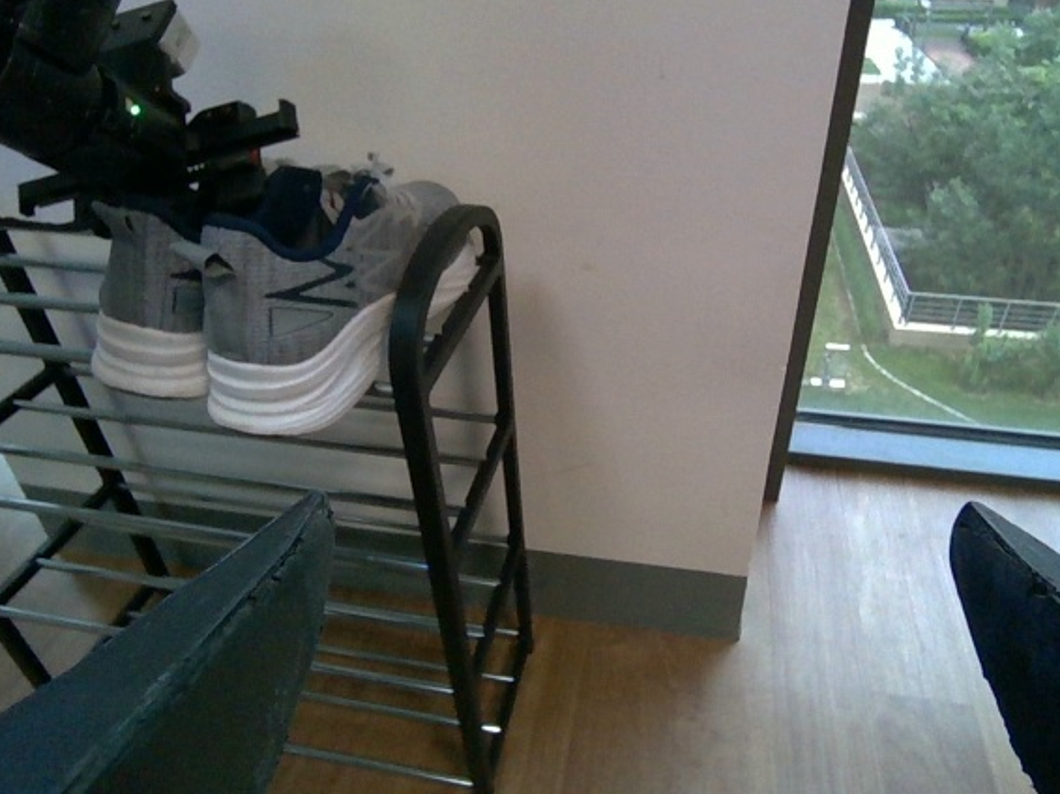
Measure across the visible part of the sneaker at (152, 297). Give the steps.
Actual span ≈ 5.5 cm
Opposite edges: (100, 297), (201, 297)
Apparent span = 201 − 100 = 101 px
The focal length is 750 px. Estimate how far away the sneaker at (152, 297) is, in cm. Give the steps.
Distance from the camera = focal length × actual span / apparent span = 750 × 5.5 / 101 = 40.8 cm
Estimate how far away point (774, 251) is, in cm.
58.6
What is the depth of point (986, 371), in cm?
108.2
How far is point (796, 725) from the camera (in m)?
0.79
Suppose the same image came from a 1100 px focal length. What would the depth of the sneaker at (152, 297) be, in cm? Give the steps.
Distance from the camera = focal length × actual span / apparent span = 1100 × 5.5 / 101 = 59.9 cm
